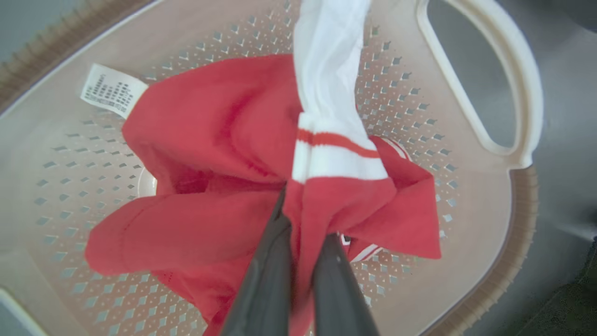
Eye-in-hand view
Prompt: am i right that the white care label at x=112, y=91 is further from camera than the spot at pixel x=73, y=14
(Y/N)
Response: Y

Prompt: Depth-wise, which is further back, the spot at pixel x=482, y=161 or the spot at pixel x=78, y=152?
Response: spot at pixel x=78, y=152

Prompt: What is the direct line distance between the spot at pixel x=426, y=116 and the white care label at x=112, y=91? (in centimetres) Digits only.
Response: 21

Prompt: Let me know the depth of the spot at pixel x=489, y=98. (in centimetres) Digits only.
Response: 27

